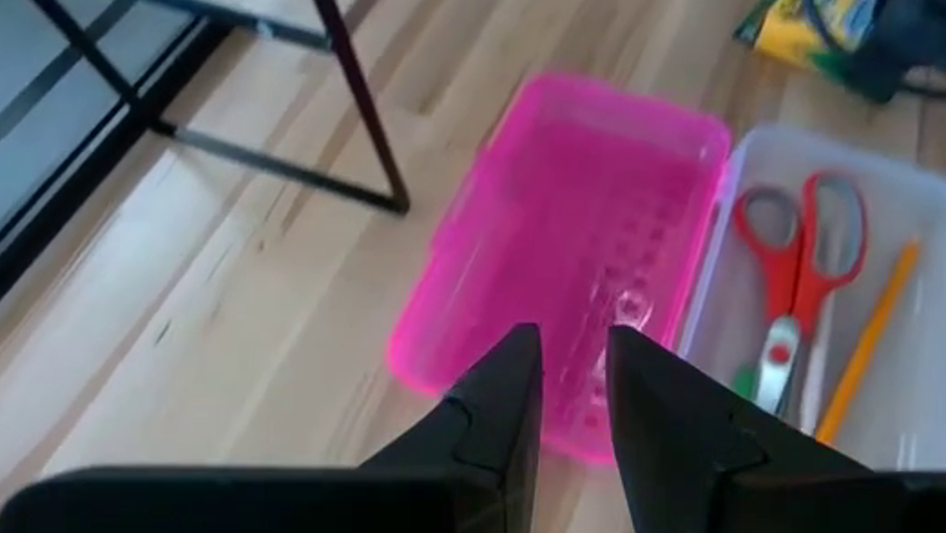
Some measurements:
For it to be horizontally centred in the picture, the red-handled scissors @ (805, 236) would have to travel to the left.
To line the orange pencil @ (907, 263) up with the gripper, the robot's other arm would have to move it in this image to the left.
